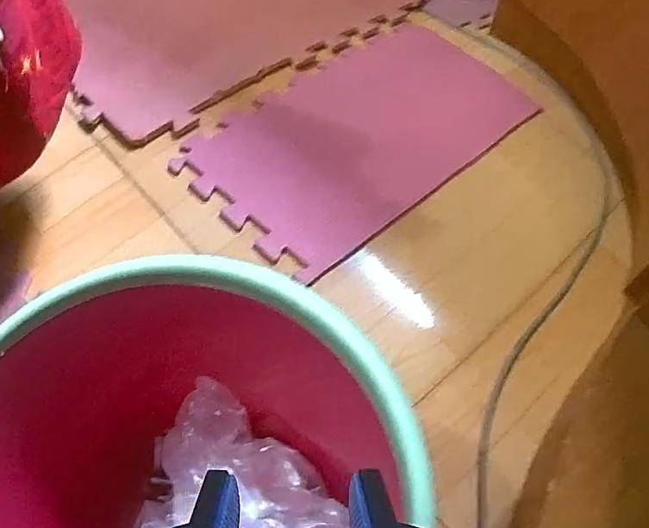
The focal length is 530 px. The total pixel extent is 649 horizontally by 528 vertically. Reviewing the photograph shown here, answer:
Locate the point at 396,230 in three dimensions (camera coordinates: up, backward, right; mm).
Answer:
(37, -581, 79)

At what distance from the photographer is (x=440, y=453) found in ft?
1.509

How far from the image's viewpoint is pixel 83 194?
59.3cm

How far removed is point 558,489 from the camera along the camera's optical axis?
328mm

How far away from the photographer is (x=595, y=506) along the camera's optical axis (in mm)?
321

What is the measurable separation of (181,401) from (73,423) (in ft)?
0.249

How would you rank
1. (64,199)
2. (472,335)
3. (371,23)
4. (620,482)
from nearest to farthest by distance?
(620,482) < (472,335) < (64,199) < (371,23)

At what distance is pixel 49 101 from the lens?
1.430ft

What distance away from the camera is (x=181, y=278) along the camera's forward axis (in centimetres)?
25.2

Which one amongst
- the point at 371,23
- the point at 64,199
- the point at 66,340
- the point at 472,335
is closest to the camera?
the point at 66,340

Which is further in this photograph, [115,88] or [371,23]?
[371,23]

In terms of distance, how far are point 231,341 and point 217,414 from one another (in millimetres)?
72

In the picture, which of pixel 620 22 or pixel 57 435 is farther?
pixel 620 22

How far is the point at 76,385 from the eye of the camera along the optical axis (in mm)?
281

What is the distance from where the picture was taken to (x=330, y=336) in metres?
0.234

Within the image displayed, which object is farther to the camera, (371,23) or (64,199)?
(371,23)

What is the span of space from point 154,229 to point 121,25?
43.4 cm

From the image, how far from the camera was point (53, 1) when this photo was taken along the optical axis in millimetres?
429

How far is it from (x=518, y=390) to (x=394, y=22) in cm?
59.4

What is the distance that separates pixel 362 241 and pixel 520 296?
18.1 cm

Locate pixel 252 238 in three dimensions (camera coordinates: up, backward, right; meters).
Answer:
(0.028, -0.567, -0.077)

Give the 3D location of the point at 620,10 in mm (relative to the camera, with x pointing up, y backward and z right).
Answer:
(317, -515, 353)

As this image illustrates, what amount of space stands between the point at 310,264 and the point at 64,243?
0.925 feet
